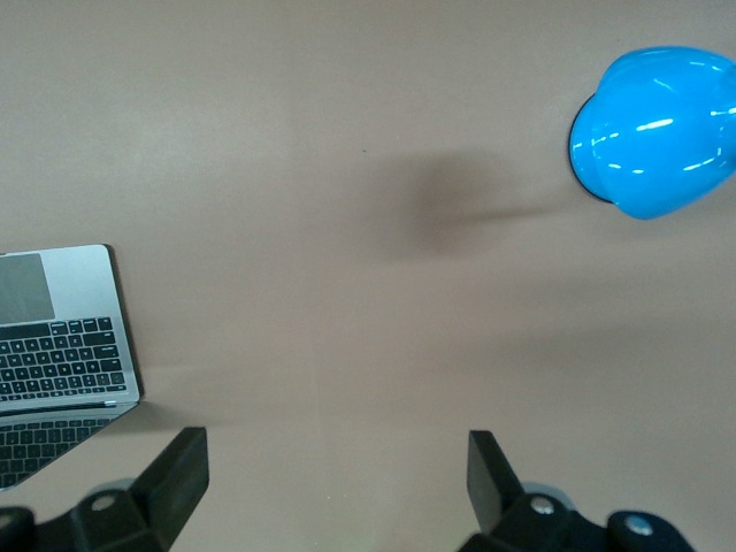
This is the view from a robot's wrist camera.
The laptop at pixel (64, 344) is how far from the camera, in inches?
approx. 22.4 in
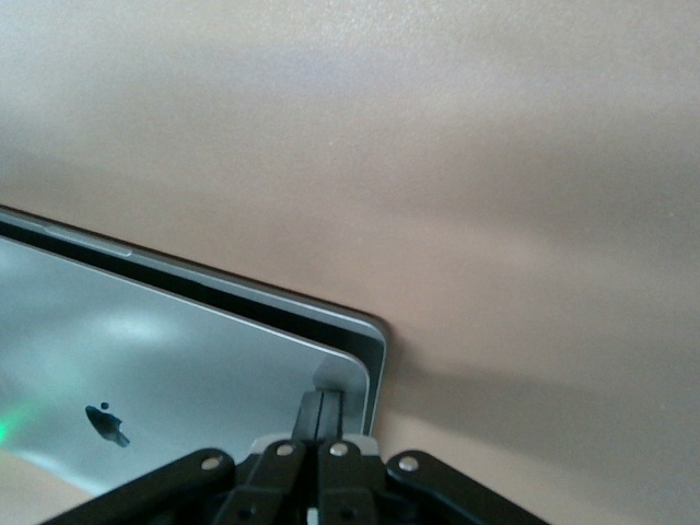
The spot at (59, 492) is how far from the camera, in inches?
approx. 12.8 in
